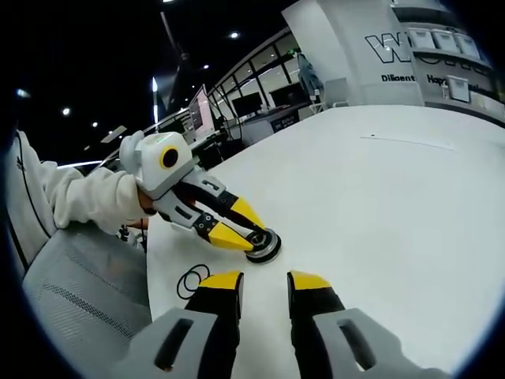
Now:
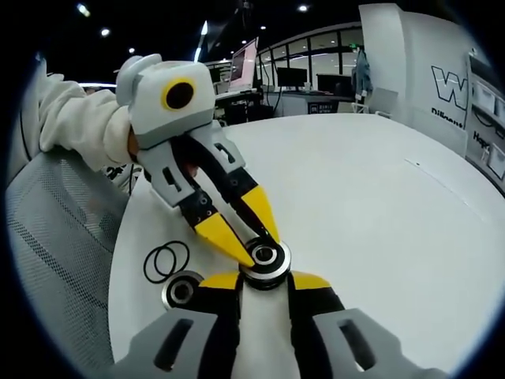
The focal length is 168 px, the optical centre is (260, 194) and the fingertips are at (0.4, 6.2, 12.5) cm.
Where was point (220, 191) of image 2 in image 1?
[216, 211]
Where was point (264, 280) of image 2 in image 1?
[261, 256]
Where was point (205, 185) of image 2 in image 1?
[205, 209]
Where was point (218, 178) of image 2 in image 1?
[212, 202]
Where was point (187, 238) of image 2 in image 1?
[204, 259]
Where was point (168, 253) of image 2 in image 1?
[193, 275]
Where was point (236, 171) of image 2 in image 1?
[222, 194]
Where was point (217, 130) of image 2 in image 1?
[199, 172]
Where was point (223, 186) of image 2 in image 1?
[217, 206]
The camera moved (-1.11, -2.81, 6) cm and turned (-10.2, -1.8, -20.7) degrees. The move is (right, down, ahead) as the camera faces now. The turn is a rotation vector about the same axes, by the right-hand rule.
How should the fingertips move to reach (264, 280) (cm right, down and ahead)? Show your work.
Match in image 1: (261, 256)
Lens distortion: too large to triangulate
Estimated depth ≈ 10.7 cm
Right of the camera ≈ 0.3 cm
Down from the camera ≈ 6.1 cm
Offset = (right, down, depth) − fingertips = (0.3, 6.1, 10.7) − (0.4, 6.2, 12.5) = (-0.1, -0.1, -1.8) cm
Between the fingers? yes
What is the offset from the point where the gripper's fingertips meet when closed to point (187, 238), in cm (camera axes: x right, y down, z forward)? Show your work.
Match in image 1: (204, 259)
Lens distortion: small
Without the rotation = (204, 259) rotated by (10.2, 1.8, 20.7) degrees = (199, 205)
Disparity in y = 205 − 238 = -33 px
Pixels from centre = 205 − 194 = 11 px
Depth = (focal length × move down − pixels from centre × move ahead) ÷ disparity = (168 × (-2.81) − 11 × 6) ÷ (-33) = (-472.08 − 66) ÷ (-33) = -538.08 ÷ (-33) = 16.3 cm
Right of the camera ≈ -7.8 cm
Down from the camera ≈ 4.8 cm
Offset = (right, down, depth) − fingertips = (-7.8, 4.8, 16.3) − (0.4, 6.2, 12.5) = (-8.2, -1.4, 3.8) cm
Between the fingers? no
